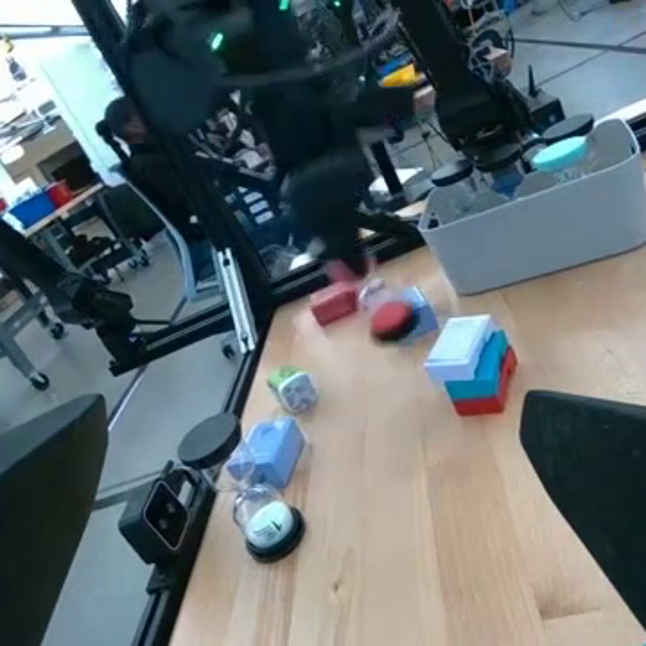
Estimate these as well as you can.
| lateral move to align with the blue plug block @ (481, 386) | 14 cm to the right. |
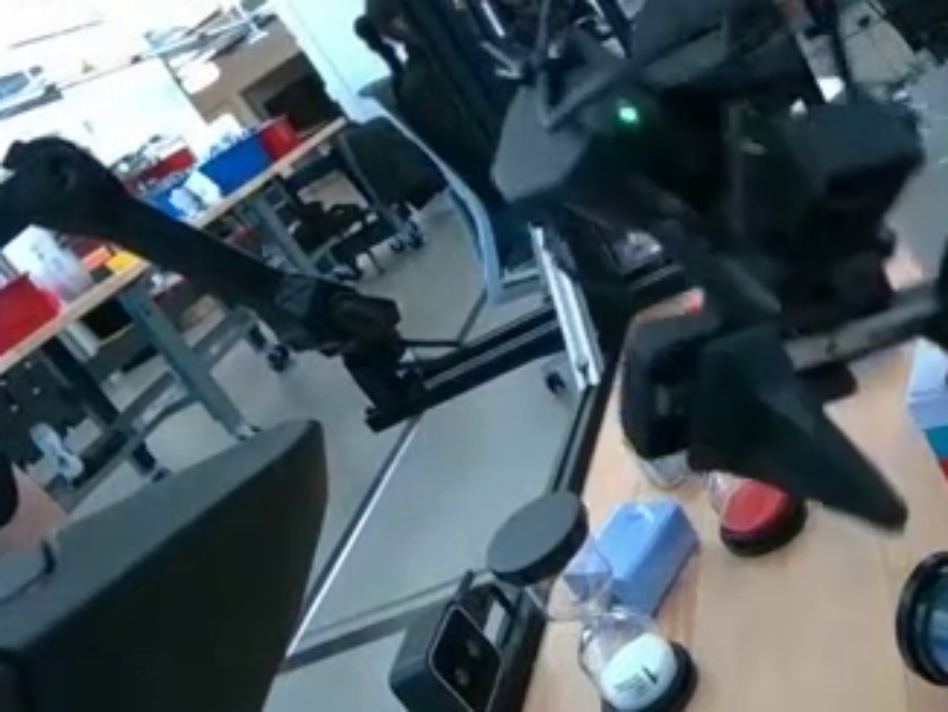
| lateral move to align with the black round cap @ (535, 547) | 3 cm to the left. |
